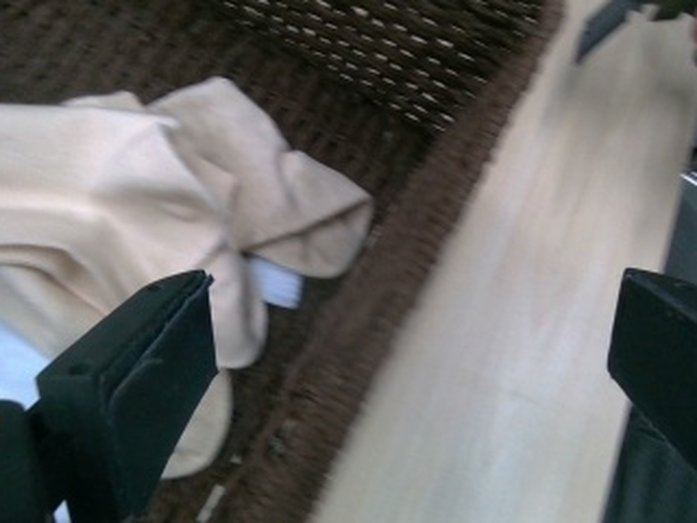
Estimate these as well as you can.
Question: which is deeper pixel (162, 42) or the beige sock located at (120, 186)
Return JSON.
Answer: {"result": "pixel (162, 42)"}

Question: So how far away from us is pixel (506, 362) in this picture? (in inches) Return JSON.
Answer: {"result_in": 10.3}

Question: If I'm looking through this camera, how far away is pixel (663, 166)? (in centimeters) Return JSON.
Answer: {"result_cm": 33.4}

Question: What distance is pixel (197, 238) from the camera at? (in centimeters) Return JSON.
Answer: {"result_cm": 18.9}

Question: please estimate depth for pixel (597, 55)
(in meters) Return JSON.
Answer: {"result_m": 0.352}

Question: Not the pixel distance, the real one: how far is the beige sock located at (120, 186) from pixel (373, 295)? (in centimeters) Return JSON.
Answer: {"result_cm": 11.0}

